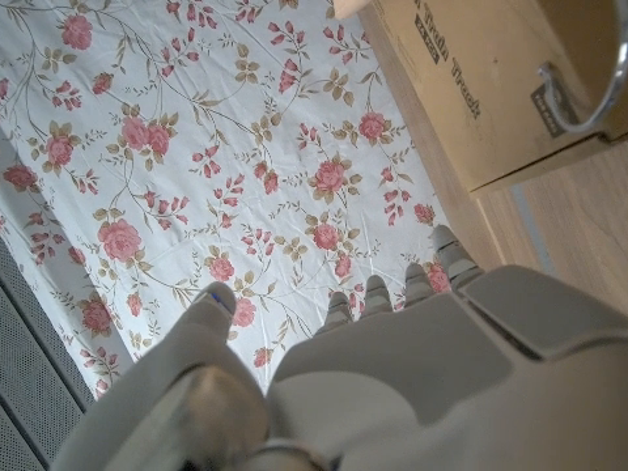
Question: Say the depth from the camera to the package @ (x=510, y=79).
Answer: 0.133 m

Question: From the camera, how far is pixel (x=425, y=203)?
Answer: 0.558 m

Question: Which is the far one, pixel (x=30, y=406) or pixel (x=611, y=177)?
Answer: pixel (x=30, y=406)

